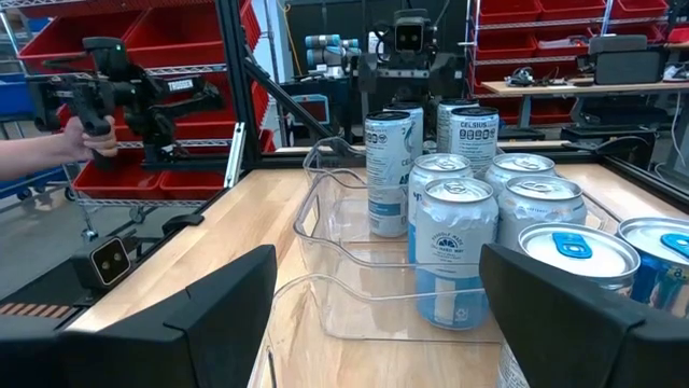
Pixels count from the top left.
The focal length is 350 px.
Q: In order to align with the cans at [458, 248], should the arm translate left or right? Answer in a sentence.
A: Relative to my fingers, the cans at [458, 248] is on my right.
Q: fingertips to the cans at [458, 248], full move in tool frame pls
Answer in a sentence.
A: The fingertips will meet the cans at [458, 248] after a gripper-frame move of 2.9 inches right, 2.9 inches down and 5.5 inches forward.
